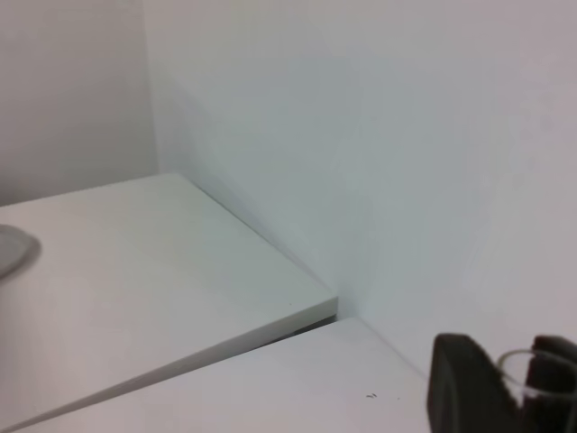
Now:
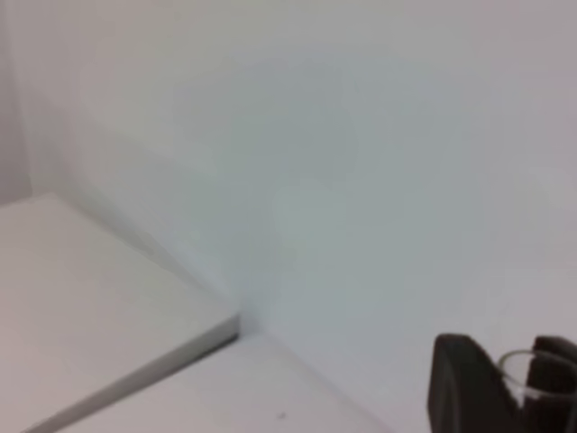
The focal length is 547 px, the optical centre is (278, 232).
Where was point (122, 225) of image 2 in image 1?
[237, 203]
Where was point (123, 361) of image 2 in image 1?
[229, 327]
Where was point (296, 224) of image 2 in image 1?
[398, 216]
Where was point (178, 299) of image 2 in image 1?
[283, 276]
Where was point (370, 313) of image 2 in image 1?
[465, 310]
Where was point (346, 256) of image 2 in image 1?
[446, 252]
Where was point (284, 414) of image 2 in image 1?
[372, 396]
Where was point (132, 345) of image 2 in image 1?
[238, 314]
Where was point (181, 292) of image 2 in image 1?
[286, 270]
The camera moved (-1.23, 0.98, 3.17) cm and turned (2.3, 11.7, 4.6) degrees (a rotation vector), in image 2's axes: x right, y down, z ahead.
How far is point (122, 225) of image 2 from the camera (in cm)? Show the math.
Match in image 1: (237, 203)
Lens distortion: small
Without the rotation = (237, 203) rotated by (-2.3, -11.7, -4.6) degrees = (120, 232)
Shift in y = 232 − 225 = 7 px, too small to triangulate
Estimated depth ≈ 84.5 cm
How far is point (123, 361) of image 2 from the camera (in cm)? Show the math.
Match in image 1: (229, 327)
Lens distortion: small
Without the rotation = (229, 327) rotated by (-2.3, -11.7, -4.6) degrees = (121, 362)
Shift in x = 121 − 123 = -2 px, too small to triangulate
Estimated depth ≈ 63.9 cm
